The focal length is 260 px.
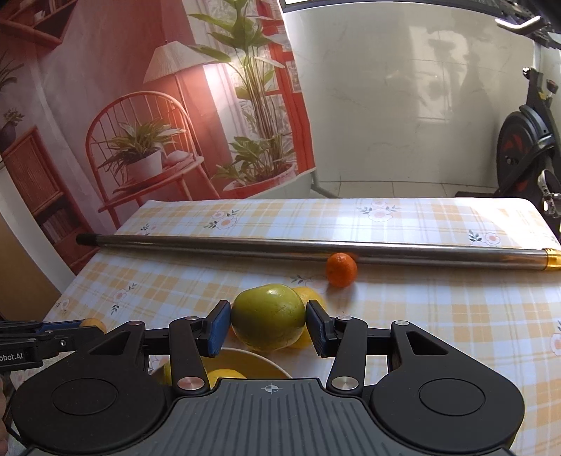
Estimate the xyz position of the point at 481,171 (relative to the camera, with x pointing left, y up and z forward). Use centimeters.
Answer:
(-117.1, 41.1, 104.4)

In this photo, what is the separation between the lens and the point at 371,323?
0.258 metres

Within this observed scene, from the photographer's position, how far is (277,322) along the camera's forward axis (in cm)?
12.6

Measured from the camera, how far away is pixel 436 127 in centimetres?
103.0

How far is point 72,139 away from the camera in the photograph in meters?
0.690

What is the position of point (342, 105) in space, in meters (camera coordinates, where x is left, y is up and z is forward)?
(-0.367, 0.697, 1.136)

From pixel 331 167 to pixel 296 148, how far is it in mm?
344

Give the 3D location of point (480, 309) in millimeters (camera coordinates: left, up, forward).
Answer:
(-239, -72, 218)

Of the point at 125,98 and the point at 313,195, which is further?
the point at 313,195

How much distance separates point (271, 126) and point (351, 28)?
2.113ft

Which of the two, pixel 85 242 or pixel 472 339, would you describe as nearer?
pixel 472 339

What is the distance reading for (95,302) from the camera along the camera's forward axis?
0.395 m

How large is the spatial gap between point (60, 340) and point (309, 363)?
228mm

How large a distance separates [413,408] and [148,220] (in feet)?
2.055

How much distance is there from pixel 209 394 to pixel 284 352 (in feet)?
0.729

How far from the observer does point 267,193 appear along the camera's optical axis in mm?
1162

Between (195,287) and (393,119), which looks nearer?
(195,287)

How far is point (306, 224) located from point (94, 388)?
39.2 cm

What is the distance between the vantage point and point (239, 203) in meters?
0.532

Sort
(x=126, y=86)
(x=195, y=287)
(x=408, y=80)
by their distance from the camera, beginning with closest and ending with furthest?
1. (x=195, y=287)
2. (x=126, y=86)
3. (x=408, y=80)

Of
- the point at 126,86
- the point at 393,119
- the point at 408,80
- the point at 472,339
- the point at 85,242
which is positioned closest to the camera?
the point at 472,339

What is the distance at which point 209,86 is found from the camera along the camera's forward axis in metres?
0.832

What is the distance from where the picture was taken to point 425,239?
324 millimetres
